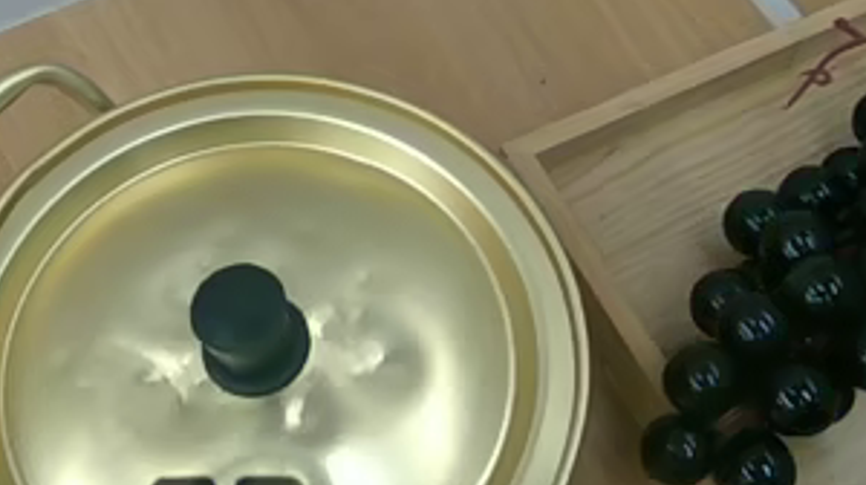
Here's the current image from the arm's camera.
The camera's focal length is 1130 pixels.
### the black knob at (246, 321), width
2.4 centimeters

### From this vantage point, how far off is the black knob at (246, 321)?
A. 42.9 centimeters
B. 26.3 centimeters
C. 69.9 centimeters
B

